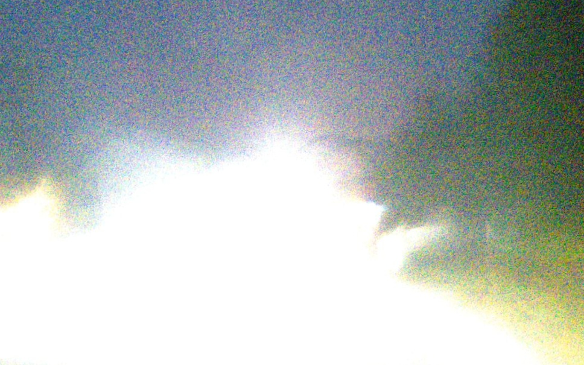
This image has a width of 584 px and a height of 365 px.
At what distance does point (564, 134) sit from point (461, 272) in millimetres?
3755

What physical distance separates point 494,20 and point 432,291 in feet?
22.5

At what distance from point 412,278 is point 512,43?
541cm

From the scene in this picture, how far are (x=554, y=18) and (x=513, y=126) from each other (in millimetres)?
4242

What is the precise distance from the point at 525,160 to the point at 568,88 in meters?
4.00

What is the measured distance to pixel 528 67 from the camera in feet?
69.1

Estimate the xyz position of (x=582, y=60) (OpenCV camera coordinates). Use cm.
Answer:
(572, -230, 1903)

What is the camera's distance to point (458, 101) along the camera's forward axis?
2943 centimetres

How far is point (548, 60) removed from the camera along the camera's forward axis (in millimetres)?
18886

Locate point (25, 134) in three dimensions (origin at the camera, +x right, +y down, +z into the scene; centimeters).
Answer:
(-735, -125, 2738)

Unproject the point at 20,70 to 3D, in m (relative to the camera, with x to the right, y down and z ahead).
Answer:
(-7.44, -2.91, 27.30)

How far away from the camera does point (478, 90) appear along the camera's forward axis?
2837 centimetres

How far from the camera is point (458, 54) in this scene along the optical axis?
98.3 ft

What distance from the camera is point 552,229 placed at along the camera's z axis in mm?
22541

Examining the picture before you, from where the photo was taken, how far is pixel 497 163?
1115 inches

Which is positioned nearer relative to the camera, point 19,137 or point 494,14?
point 494,14

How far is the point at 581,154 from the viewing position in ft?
63.6

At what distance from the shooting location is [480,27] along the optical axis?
71.4ft

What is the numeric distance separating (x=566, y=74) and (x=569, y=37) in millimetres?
1778
